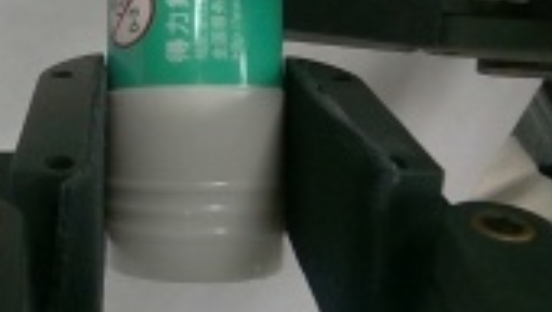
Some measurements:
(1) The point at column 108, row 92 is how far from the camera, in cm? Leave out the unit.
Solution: 9.4
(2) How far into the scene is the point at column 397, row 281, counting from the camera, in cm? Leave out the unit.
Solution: 8.2
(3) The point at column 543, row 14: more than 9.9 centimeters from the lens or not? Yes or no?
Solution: Yes
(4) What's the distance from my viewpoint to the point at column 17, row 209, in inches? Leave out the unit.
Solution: 2.8
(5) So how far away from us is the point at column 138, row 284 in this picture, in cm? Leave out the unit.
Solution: 17.9
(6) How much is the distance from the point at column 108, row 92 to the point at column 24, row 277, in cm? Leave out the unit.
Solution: 3.7
